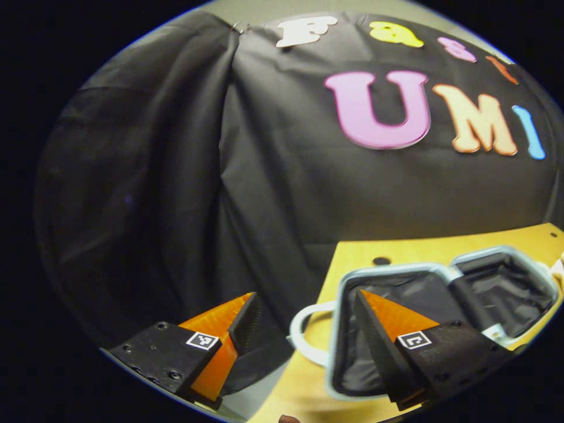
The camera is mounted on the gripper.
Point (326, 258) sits 64 centimetres from the camera.
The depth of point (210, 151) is 57 centimetres.
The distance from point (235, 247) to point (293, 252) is 21 centimetres.
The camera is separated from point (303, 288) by 70 centimetres.
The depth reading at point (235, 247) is 67 centimetres.
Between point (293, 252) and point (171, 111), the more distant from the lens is point (293, 252).
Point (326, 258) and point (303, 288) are 19 centimetres apart.
